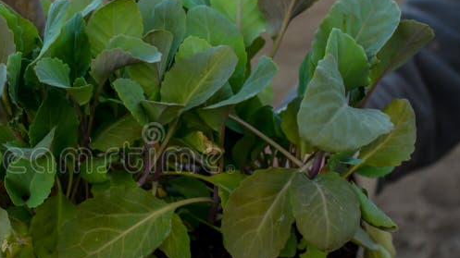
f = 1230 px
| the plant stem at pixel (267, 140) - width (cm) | 0.4 |
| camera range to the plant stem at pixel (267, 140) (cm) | 81.2 |
